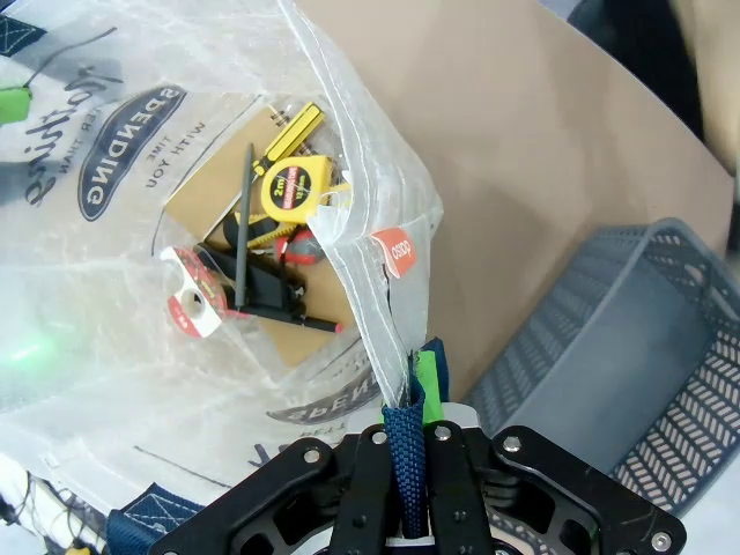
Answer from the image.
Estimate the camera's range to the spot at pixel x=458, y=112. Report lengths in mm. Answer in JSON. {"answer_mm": 327}
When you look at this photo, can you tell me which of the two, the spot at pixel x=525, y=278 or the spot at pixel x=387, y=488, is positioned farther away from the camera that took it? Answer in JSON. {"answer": "spot at pixel x=525, y=278"}
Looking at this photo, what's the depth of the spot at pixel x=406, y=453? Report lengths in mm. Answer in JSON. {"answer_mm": 98}
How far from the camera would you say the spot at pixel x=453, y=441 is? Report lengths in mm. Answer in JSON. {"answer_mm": 99}
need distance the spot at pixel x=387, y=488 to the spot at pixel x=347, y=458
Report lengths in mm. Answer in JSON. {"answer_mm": 18}
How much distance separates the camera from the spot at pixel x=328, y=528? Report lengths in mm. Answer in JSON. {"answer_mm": 100}
